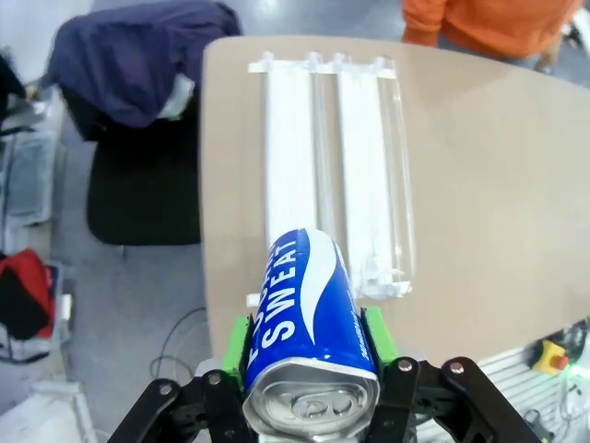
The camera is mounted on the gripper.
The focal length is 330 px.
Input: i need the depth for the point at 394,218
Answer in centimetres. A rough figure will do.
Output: I'd estimate 51 centimetres.
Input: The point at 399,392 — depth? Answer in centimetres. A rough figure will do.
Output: Maybe 9 centimetres.
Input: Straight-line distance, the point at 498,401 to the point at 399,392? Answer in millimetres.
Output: Somewhere around 31 millimetres.
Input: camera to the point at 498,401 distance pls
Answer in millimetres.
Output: Close to 79 millimetres.
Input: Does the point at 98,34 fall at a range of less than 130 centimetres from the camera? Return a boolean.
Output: true
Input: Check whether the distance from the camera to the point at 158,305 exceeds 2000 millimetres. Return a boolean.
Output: false
